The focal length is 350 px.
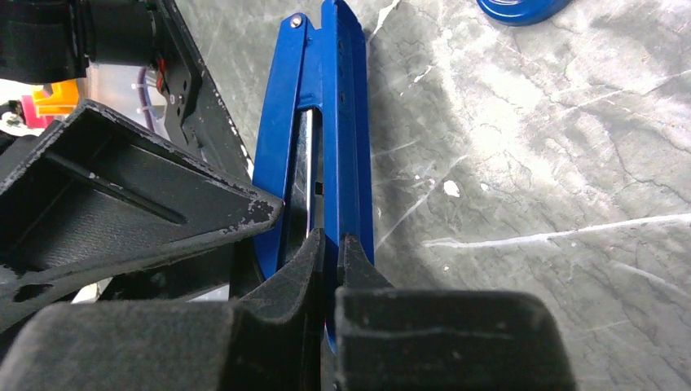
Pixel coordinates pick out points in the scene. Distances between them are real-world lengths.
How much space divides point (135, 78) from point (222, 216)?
462 millimetres

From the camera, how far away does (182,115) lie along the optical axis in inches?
13.72

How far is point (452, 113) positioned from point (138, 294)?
0.171m

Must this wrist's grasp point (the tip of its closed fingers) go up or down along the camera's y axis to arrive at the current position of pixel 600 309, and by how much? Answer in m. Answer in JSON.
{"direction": "down", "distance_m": 0.022}

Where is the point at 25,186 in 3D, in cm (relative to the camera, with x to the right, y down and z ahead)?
(-10.7, -0.3, 11.5)

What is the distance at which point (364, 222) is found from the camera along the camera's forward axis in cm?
15.3

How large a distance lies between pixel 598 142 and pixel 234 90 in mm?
255

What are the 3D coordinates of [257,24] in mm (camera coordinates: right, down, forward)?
(-66, -118, 245)

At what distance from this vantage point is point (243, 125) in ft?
0.931

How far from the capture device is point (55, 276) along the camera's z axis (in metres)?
0.109

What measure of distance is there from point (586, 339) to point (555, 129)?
0.076 metres

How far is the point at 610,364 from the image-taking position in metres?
0.122

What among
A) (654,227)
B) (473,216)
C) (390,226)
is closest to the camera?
(654,227)

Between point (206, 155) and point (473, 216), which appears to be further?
point (206, 155)

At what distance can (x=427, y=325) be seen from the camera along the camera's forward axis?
0.032 meters

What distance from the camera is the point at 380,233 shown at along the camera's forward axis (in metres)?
0.193

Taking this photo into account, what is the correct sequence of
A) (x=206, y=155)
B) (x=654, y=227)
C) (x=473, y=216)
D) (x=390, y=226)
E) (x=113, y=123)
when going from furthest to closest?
(x=206, y=155) → (x=390, y=226) → (x=473, y=216) → (x=113, y=123) → (x=654, y=227)

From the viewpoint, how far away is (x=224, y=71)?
29.2 cm

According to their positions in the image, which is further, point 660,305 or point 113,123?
point 113,123

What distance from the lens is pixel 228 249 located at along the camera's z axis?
0.182 metres

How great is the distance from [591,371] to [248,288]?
0.137 meters

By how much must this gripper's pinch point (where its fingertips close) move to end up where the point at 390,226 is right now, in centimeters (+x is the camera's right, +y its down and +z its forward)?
(2.6, -0.1, 3.7)

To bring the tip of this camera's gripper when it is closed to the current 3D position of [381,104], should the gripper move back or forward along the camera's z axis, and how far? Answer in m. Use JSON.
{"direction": "forward", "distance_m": 0.028}

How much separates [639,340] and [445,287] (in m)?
0.073

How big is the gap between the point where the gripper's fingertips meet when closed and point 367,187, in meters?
0.026

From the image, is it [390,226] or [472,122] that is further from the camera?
[390,226]

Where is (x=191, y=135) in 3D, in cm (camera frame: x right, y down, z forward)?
(-16.0, -5.8, 35.1)
